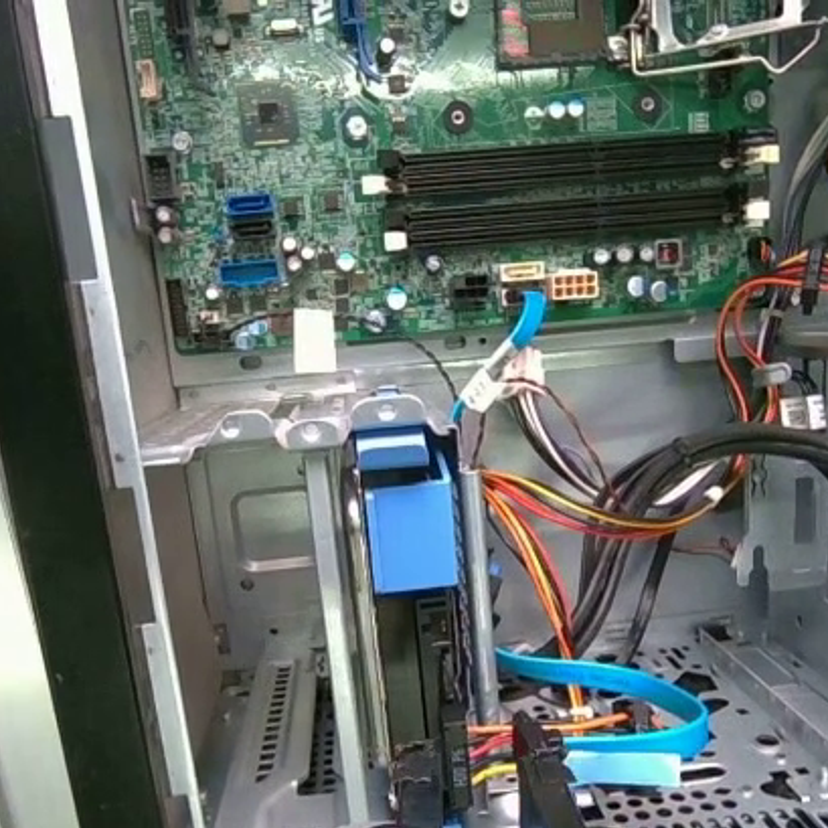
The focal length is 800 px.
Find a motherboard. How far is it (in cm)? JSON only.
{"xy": [391, 167], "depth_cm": 29.4}
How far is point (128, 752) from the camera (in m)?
0.183
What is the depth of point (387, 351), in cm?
33.3
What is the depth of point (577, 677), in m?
0.256
